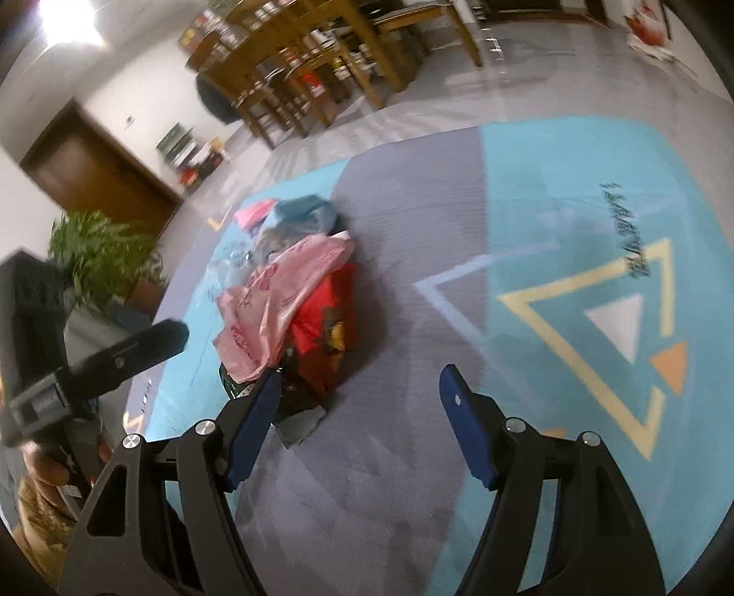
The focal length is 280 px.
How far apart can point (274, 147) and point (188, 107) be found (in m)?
1.766

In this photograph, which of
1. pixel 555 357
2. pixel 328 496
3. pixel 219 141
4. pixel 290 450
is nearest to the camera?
pixel 555 357

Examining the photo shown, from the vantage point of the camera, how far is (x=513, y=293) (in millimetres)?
172

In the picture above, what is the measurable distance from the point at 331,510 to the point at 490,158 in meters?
0.332

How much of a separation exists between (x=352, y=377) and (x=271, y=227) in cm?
14.9

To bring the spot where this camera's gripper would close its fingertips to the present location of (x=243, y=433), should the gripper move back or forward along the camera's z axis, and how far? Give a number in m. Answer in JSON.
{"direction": "back", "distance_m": 0.052}

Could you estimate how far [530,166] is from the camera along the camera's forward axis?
8.18 inches

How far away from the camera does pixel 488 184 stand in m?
0.223

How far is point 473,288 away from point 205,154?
3.317 metres

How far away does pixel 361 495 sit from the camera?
0.508 feet

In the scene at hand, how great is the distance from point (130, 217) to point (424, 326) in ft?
11.002

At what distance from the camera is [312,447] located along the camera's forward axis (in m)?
0.188

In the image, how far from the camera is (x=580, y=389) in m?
0.124

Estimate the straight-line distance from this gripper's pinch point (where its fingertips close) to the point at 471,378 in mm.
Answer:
74

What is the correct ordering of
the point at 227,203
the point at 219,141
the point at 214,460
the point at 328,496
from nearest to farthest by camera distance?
the point at 214,460
the point at 328,496
the point at 227,203
the point at 219,141

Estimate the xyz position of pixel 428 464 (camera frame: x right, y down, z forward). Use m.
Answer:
(0.039, 0.100, 0.149)

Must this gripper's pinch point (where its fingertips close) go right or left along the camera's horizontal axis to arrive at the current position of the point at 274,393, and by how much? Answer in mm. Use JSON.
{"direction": "left", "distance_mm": 39}

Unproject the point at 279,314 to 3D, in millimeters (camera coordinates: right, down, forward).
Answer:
(-62, 10, 198)

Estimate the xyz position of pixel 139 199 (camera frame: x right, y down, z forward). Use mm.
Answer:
(-2464, -1102, 2208)

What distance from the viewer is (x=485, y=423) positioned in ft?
0.259

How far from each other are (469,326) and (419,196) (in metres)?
0.141

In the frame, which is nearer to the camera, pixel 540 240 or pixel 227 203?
pixel 540 240

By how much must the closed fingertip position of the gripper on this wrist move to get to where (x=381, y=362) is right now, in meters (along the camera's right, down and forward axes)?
(0.011, 0.008, 0.068)

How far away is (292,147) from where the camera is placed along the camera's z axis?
5.029ft

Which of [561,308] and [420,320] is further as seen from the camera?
[420,320]

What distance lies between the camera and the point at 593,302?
0.454 ft

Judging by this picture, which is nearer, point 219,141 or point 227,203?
point 227,203
